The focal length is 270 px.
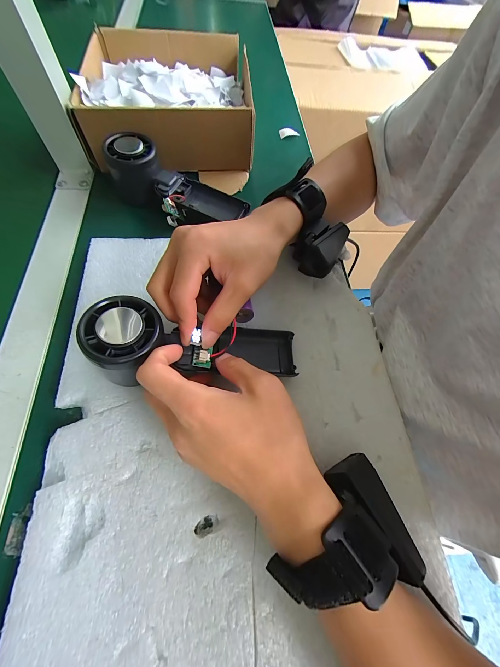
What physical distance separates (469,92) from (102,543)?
0.416 meters

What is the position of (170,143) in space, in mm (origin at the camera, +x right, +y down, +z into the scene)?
(-95, -228, 325)

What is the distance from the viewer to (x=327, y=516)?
0.141m

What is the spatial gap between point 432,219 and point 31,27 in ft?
1.324

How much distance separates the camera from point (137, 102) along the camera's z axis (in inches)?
12.45

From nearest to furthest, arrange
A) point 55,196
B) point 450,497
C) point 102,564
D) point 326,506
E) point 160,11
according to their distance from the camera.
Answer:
point 326,506 < point 102,564 < point 450,497 < point 55,196 < point 160,11

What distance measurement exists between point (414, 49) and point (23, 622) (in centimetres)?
134.0

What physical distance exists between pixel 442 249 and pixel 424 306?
2.05 inches

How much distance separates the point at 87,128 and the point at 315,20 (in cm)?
115.7

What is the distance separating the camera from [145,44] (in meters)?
0.398

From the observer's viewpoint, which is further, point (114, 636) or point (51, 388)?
point (51, 388)

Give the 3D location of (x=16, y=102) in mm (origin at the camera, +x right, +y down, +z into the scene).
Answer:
(-240, -238, 278)

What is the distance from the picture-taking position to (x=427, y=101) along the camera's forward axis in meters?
0.234

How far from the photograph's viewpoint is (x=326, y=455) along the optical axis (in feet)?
0.699

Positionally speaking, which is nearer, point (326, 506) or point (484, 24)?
point (326, 506)

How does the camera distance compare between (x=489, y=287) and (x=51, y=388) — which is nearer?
(x=489, y=287)

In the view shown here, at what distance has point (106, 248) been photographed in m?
0.283

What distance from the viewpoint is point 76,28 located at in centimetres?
71.3

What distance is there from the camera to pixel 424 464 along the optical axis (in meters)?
0.237

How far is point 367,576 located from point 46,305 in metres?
0.314

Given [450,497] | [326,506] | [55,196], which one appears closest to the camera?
[326,506]

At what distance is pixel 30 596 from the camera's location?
163 mm

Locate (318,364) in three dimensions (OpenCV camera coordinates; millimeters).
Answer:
(62, 28, 245)
